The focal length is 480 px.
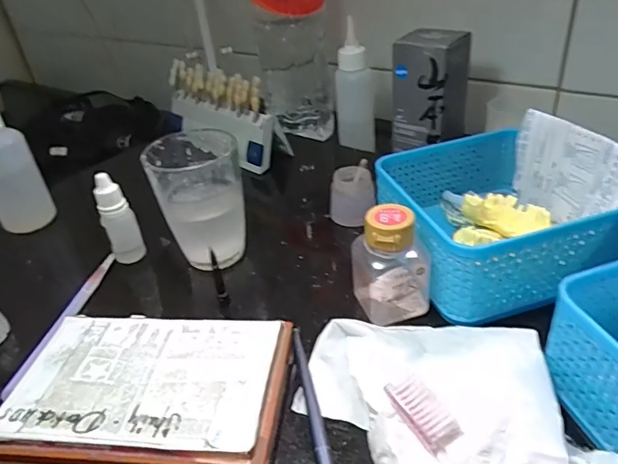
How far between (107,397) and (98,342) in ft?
0.152

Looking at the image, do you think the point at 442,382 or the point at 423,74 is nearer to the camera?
the point at 442,382

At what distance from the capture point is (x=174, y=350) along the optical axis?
28.4cm

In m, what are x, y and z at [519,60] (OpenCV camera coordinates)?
(0.297, -0.243, 0.685)

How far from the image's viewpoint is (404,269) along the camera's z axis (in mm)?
292

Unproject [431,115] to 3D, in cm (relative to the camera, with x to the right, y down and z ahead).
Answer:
(11.6, -11.1, 45.9)

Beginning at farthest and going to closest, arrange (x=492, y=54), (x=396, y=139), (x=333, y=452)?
(x=492, y=54), (x=396, y=139), (x=333, y=452)

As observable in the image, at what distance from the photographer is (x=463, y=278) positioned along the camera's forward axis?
28.5 centimetres

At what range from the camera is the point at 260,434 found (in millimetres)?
240

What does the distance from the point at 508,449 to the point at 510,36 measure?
2.084 feet

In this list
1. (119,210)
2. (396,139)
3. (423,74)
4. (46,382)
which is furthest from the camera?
(396,139)

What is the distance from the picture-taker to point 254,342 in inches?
11.27

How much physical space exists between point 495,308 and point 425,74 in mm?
240

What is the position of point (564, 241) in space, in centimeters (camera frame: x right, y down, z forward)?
(15.2, 0.5, 28.8)

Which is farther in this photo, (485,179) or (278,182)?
(278,182)

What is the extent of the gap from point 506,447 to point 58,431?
219 millimetres

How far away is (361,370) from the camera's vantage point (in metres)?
0.264

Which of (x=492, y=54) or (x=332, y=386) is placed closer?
(x=332, y=386)

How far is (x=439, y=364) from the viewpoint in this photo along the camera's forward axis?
269 mm

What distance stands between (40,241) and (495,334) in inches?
15.38

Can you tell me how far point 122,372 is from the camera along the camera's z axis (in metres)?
0.276

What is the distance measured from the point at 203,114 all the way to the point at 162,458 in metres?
0.407

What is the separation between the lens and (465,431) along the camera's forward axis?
22.0cm
